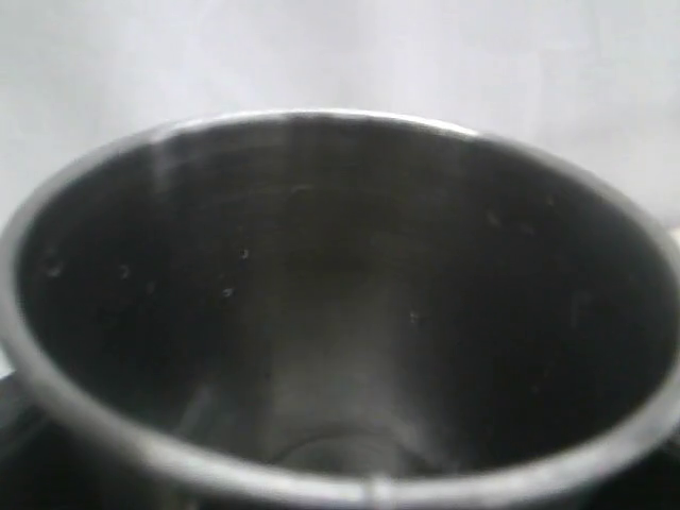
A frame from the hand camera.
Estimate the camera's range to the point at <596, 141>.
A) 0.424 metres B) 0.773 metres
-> A
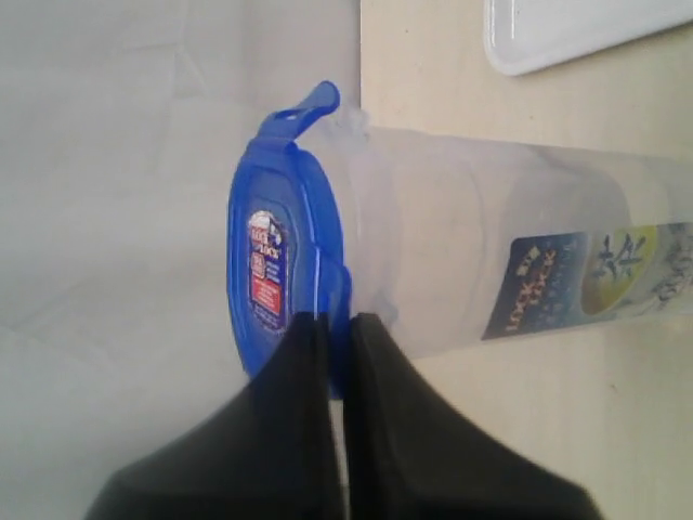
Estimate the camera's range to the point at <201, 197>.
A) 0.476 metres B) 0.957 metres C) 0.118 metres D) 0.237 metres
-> A
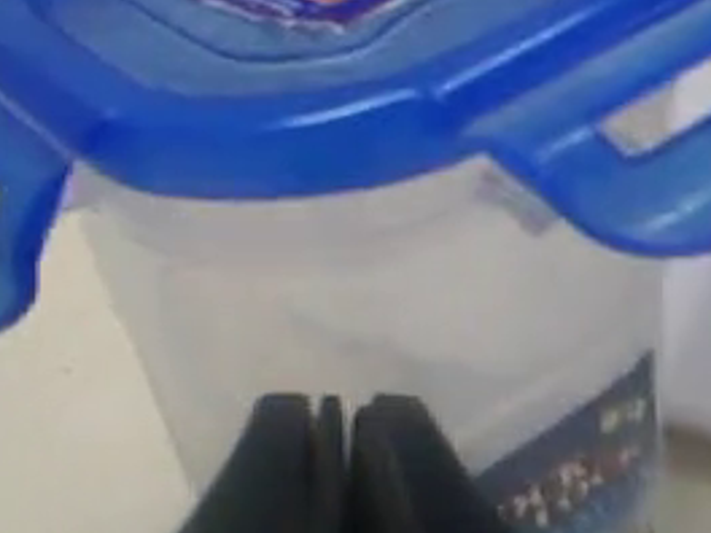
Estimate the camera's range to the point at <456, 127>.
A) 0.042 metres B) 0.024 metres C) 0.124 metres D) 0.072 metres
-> C
